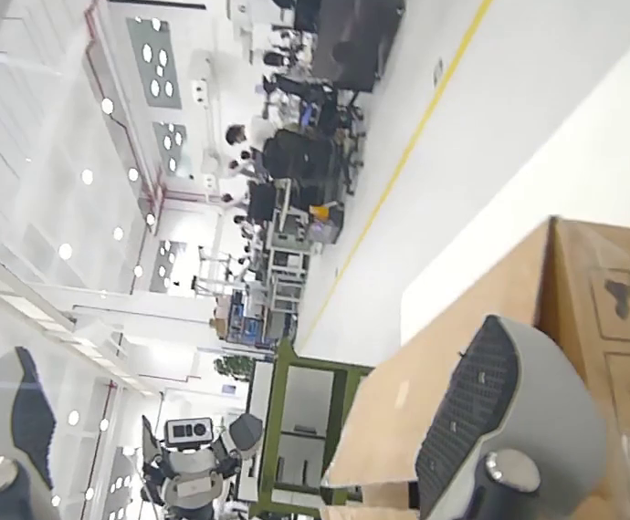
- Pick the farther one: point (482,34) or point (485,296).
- point (482,34)
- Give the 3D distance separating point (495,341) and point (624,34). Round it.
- 6 ft
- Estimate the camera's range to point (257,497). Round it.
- 6 ft
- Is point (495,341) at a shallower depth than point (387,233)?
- yes
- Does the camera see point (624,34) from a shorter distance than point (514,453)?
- no
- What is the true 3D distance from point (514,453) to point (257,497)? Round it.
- 6 ft
